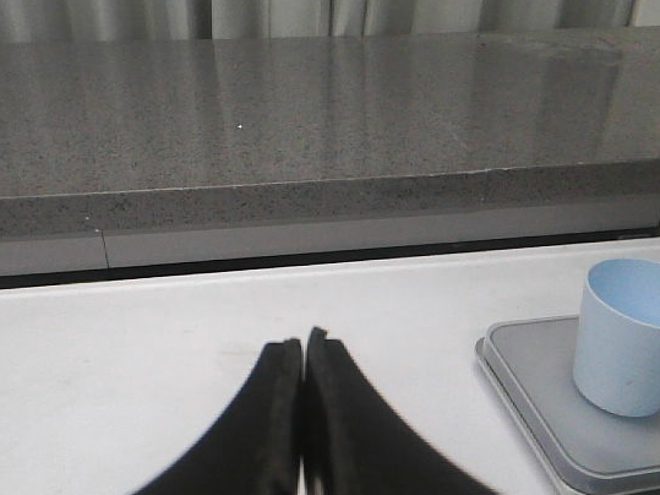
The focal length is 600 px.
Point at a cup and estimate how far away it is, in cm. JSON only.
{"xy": [634, 338], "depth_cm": 35.0}
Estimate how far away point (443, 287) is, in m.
0.58
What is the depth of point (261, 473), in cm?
7.2
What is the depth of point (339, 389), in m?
0.10
